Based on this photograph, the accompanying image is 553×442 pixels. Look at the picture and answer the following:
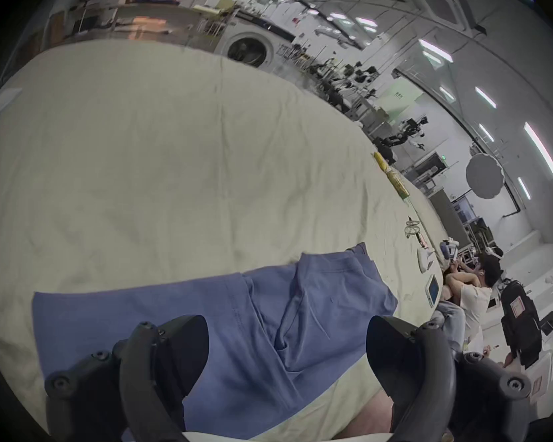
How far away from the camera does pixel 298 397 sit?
142 mm

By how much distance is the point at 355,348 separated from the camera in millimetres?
209

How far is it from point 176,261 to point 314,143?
449 millimetres

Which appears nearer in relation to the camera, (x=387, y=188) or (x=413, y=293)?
(x=413, y=293)

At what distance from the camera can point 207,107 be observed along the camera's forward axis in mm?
319

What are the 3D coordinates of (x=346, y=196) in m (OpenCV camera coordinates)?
(0.167, -0.061, 0.428)

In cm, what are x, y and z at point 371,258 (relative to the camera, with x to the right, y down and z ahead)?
(20.2, 7.9, 36.0)

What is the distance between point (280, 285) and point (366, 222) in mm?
304

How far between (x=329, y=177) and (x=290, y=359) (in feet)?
1.24

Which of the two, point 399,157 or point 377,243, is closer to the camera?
point 377,243

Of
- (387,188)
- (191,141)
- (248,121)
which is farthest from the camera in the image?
(387,188)

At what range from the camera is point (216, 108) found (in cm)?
33.3

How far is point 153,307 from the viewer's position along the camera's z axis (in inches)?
5.24

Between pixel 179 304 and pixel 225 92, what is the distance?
0.46 meters

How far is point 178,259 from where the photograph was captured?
0.565ft

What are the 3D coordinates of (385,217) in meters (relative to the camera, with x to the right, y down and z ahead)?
(0.331, -0.016, 0.513)

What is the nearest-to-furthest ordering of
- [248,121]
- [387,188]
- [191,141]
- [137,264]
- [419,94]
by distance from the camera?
[137,264] < [191,141] < [248,121] < [387,188] < [419,94]

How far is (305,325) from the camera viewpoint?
200mm

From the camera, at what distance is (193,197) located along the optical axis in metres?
0.22

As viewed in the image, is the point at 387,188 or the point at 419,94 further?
the point at 419,94

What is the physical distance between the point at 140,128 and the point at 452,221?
389.4 cm

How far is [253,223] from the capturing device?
0.25 meters

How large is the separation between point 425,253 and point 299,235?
56.0cm
